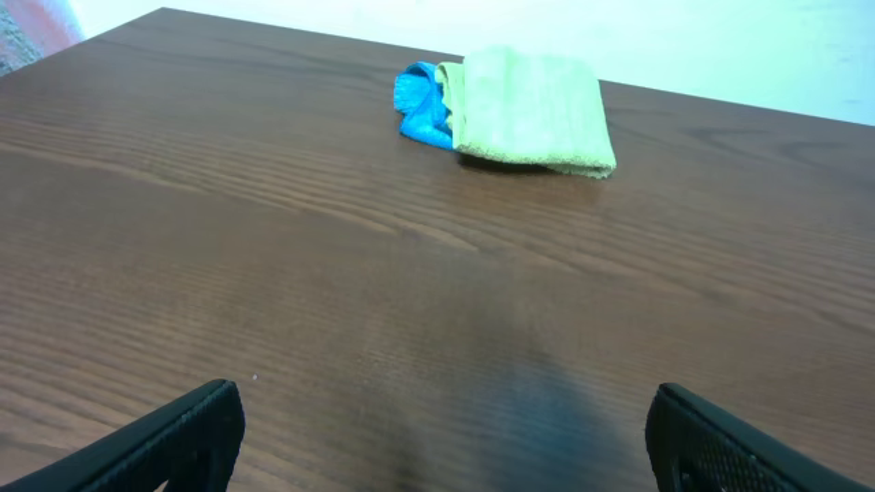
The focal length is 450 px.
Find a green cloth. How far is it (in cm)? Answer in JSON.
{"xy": [521, 97], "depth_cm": 38.2}
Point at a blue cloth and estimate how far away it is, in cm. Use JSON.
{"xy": [420, 107], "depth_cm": 41.6}
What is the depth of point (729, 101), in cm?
54.6
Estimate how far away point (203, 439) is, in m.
0.081
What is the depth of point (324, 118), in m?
0.446
